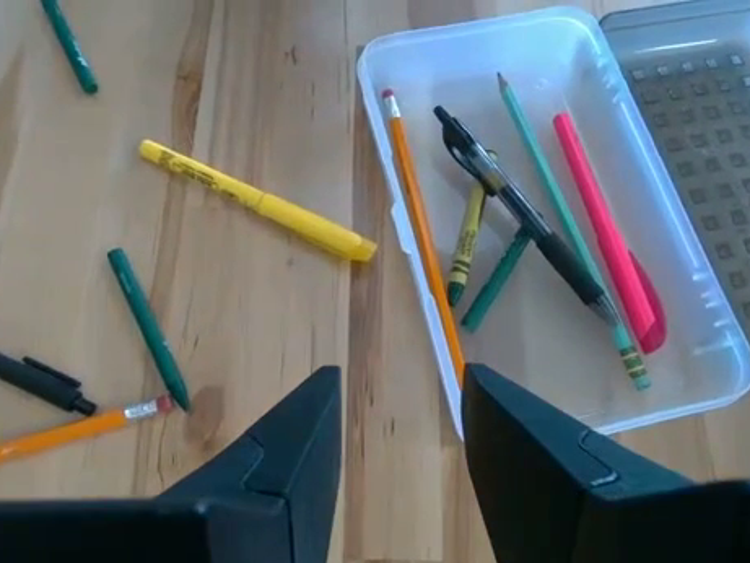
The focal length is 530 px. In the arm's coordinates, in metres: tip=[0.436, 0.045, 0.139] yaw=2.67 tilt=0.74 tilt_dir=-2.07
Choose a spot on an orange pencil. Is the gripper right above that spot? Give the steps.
Orange pencil: at (420, 228)
Spot straight below the gripper: (366, 451)
Error right in the image ≈ 0.029 m
Error up in the image ≈ 0.110 m
Image right, in the arm's axes = (cos(yaw), sin(yaw)) = (cos(2.67), sin(2.67)) = (-0.891, 0.454)
Image up, in the arm's axes = (-sin(yaw), cos(yaw)) = (-0.454, -0.891)
Move = error right · image right + error up · image up = 0.029 · (-0.891, 0.454) + 0.110 · (-0.454, -0.891) = (-0.076, -0.085) m
Goal = tip + move = (0.436, 0.045) + (-0.076, -0.085) = (0.360, -0.040) m
Length of the move = √((-0.076)² + (-0.085)²) = 0.114 m
Lined up (within 0.02 m)? 0.114 ≥ 0.02, so no
